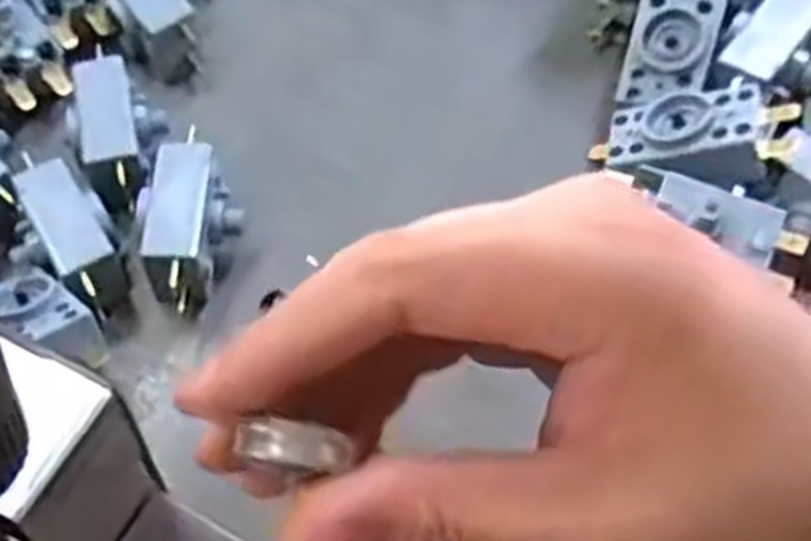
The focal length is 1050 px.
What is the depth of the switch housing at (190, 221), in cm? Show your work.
Edges: (212, 148), (161, 303)
Physical span ≈ 5.6 cm
Span in pixels = √((212 − 161)² + (303 − 148)²) = 163 px
Depth = focal length × physical span / span in pixels = 1050 × 5.6 / 163 = 36.1 cm
